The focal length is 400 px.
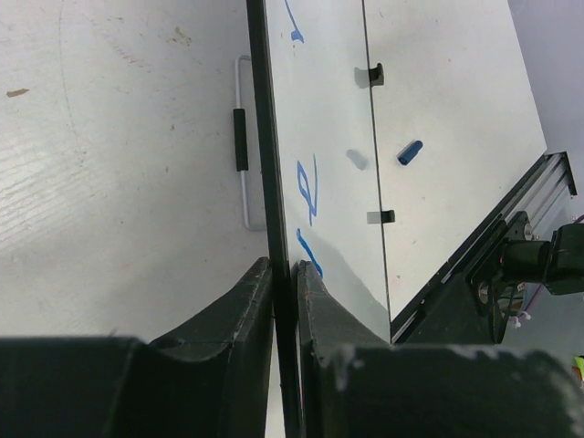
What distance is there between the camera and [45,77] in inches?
10.38

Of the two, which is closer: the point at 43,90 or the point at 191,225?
the point at 43,90

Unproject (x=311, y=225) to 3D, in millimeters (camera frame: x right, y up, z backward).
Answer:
(8, -3, -165)

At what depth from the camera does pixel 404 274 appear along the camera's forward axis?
1.528 feet

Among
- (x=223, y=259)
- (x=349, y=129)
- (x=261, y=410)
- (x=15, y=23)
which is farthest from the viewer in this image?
(x=223, y=259)

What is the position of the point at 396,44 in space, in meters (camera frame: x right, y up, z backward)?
(0.125, 0.209, -0.471)

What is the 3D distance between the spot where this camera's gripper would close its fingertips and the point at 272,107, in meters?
0.059

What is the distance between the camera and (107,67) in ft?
0.938

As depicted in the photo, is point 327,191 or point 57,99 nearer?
point 327,191

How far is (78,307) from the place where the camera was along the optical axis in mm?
268

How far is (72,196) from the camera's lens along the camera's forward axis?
26.9cm

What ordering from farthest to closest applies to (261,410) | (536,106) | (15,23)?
(536,106) > (15,23) > (261,410)

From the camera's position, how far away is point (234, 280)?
0.336 metres

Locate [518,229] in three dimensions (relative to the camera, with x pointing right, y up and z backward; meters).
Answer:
(0.360, -0.017, -0.615)

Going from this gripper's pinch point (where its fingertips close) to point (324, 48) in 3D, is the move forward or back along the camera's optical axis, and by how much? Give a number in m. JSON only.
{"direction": "forward", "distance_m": 0.044}

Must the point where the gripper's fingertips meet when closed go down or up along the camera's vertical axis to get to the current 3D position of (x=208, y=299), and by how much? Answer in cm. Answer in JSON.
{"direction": "down", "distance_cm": 4.7}

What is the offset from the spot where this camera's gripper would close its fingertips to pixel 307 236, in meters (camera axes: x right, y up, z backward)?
(0.008, 0.012, -0.009)

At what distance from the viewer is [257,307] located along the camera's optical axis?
10.0cm

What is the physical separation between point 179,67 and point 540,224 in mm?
650

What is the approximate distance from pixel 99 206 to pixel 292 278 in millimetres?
200

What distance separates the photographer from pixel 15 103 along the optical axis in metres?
0.253

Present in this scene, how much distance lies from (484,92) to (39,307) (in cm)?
61.0

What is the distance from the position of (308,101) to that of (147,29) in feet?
0.661

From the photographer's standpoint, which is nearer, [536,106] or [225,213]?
[225,213]

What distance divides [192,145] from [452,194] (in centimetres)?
36.2

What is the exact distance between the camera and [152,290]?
0.297 m

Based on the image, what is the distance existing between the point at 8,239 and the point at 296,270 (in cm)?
21.0
